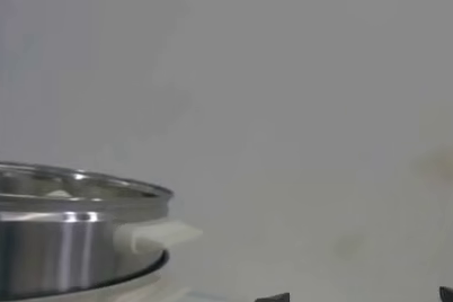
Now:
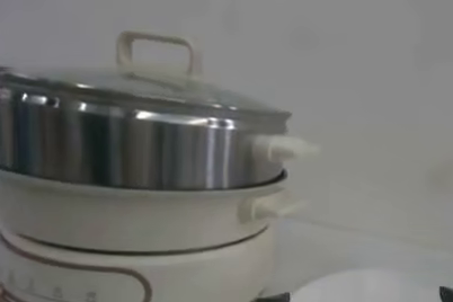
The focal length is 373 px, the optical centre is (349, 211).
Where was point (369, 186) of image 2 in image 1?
[277, 257]
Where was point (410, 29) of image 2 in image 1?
[314, 106]
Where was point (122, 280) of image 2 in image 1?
out of view
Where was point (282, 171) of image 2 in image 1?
[161, 257]
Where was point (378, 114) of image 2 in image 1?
[284, 185]
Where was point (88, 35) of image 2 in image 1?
out of view
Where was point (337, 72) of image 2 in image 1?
[242, 144]
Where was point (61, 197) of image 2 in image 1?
out of view
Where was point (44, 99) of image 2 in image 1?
out of view
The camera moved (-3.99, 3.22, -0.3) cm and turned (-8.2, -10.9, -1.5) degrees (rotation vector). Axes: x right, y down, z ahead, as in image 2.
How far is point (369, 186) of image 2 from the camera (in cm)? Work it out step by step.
In image 1: (277, 257)
Lens distortion: small
With the camera's turn undone = (277, 257) rotated by (8.2, 10.9, 1.5) degrees = (349, 202)
Disparity in x = 349 - 369 = -20 px
Pixels from centre = 349 - 349 = 0 px
Depth = (focal length * move right - pixels from centre * move ahead) / disparity = (373 * (-3.99) - 0 * (-0.3)) / (-20) = (-1488.27 - 0) / (-20) = -1488.27 / (-20) = 74.4 cm
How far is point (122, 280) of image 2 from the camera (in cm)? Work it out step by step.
In image 1: out of view, so can't triangulate
Depth ≈ 31.4 cm
